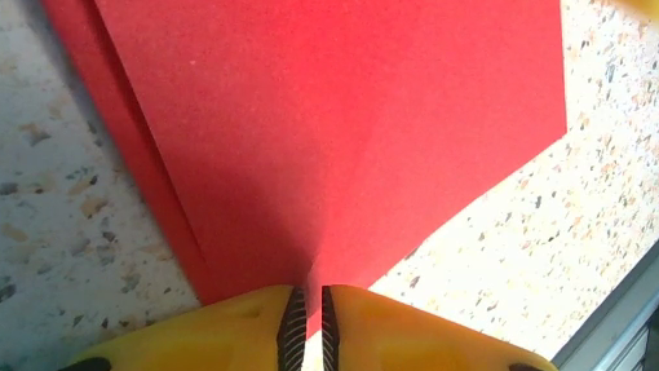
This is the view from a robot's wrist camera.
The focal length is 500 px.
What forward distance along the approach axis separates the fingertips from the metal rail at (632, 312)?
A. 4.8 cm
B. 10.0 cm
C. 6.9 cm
B. 10.0 cm

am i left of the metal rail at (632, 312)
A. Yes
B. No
A. Yes

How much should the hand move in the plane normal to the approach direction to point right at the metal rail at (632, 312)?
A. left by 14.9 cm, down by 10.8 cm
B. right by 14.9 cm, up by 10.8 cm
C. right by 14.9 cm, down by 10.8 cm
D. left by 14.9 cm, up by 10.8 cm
C. right by 14.9 cm, down by 10.8 cm

